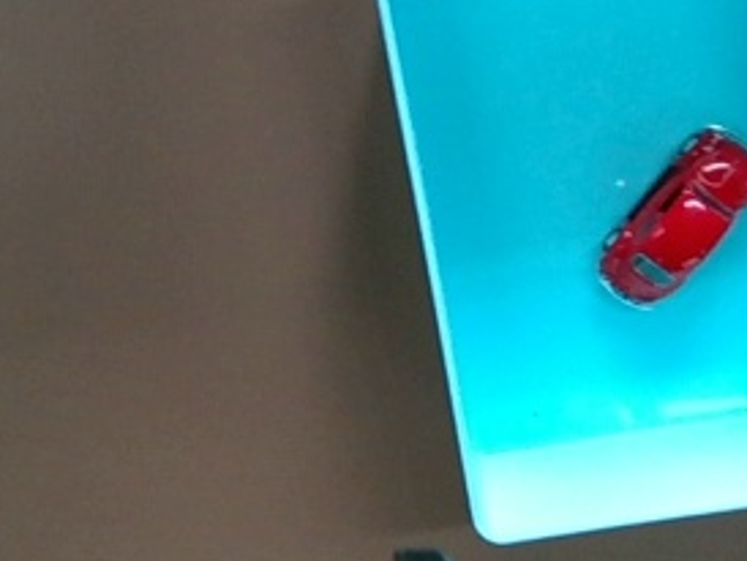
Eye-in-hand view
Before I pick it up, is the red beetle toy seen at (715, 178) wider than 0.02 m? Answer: Yes.
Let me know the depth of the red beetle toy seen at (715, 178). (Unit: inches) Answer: 23.0 in.
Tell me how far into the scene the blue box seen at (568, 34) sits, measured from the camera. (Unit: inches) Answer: 24.0 in.
